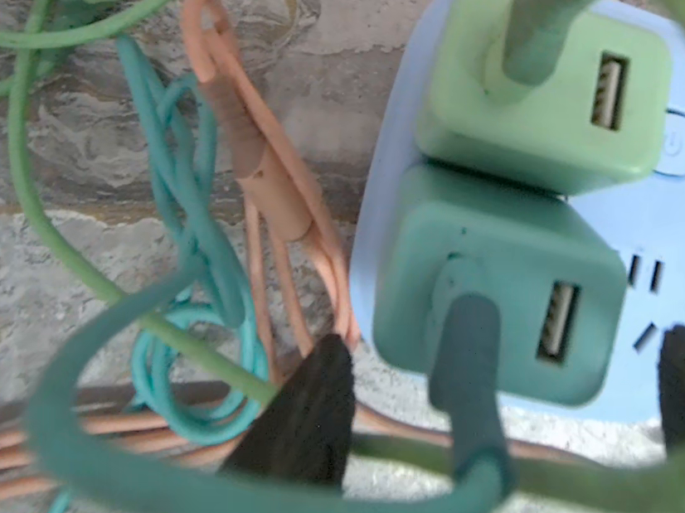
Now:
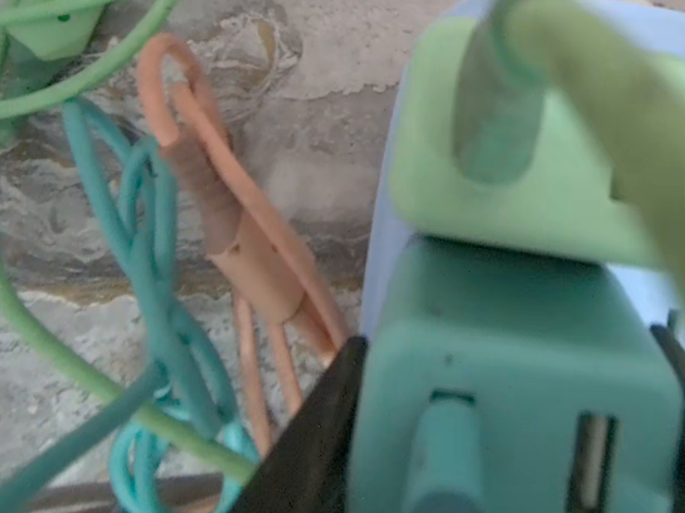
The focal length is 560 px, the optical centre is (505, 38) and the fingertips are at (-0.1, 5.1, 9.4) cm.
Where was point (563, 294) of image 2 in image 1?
[538, 207]
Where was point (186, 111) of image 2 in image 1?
[219, 54]
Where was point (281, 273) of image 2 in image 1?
[295, 199]
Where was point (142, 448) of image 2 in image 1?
[159, 350]
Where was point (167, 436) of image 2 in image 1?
[177, 346]
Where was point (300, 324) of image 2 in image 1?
[308, 245]
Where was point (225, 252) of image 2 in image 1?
[250, 176]
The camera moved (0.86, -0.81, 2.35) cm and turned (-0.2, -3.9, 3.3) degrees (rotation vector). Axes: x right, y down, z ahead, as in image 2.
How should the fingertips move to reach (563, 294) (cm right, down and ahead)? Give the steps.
In image 1: (538, 207)
Lens distortion: small
With the camera's turn undone = (538, 207) rotated by (0.2, 3.9, -3.3) degrees = (586, 203)
Disparity in y = 203 - 294 = -91 px
Pixels from centre = 203 - 38 = 165 px
Depth = (focal length * move down - pixels from centre * move ahead) / disparity = (560 * (-0.81) - 165 * 2.35) / (-91) = (-453.6 - 387.75) / (-91) = -841.35 / (-91) = 9.2 cm
Right of the camera ≈ 1.0 cm
Down from the camera ≈ 3.9 cm
Offset = (right, down, depth) - fingertips = (1.0, 3.9, 9.2) - (-0.1, 5.1, 9.4) = (1.1, -1.2, -0.2) cm
Between the fingers? maybe
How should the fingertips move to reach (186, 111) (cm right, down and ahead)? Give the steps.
In image 1: (219, 54)
Lens distortion: small
With the camera's turn undone = (219, 54) rotated by (0.2, 3.9, -3.3) degrees = (267, 66)
Disparity in x = 267 - 186 = 81 px
Pixels from centre = 267 - 505 = -238 px
Depth = (focal length * move right - pixels from centre * move ahead) / disparity = (560 * 0.86 - (-238) * 2.35) / 81 = (481.6 - (-559.3)) / 81 = 1040.9 / 81 = 12.9 cm
Right of the camera ≈ -7.4 cm
Down from the camera ≈ 1.5 cm
Offset = (right, down, depth) - fingertips = (-7.4, 1.5, 12.9) - (-0.1, 5.1, 9.4) = (-7.3, -3.6, 3.5) cm
Between the fingers? no
